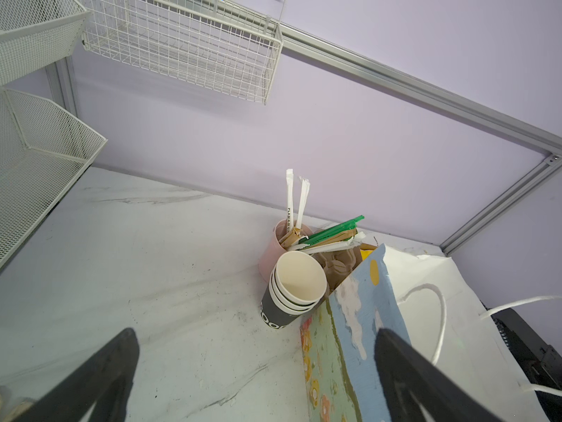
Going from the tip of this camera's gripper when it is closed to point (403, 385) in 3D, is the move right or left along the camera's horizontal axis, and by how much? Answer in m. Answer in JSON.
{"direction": "right", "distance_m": 0.050}

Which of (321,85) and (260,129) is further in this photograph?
(260,129)

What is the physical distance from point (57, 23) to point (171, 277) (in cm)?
38.5

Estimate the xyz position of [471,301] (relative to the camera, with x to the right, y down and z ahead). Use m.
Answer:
(0.237, 0.106, 0.323)

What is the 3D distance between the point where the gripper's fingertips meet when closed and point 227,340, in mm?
377

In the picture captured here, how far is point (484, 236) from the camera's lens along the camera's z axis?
0.829m

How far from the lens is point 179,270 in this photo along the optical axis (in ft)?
1.546

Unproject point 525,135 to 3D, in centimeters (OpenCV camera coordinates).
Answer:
(58.3, -17.0, 62.5)

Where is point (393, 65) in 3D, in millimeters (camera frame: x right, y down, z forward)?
(230, -280, 509)

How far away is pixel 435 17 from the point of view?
462 mm

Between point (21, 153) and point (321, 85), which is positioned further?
point (321, 85)

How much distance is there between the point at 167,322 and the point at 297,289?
236mm

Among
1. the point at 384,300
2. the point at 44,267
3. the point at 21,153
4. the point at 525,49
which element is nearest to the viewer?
the point at 384,300

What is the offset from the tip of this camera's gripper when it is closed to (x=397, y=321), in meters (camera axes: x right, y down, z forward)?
(0.133, 0.061, 0.175)

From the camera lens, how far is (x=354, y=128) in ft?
1.948

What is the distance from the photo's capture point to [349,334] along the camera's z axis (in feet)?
1.119

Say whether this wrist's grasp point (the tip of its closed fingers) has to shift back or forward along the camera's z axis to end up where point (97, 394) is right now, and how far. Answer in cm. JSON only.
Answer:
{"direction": "back", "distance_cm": 2.7}

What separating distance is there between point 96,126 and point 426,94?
2.497 ft

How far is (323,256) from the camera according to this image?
22.51 inches

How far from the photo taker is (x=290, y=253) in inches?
16.41

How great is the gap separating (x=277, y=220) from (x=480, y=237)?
68.1 cm

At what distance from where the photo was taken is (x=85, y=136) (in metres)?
0.364

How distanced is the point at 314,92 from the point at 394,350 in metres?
0.526

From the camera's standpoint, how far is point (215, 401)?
0.358 meters

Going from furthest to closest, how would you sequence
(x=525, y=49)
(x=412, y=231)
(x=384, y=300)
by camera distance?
1. (x=412, y=231)
2. (x=525, y=49)
3. (x=384, y=300)

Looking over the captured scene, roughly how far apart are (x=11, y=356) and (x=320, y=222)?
0.682m

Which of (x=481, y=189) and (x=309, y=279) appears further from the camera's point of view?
(x=481, y=189)
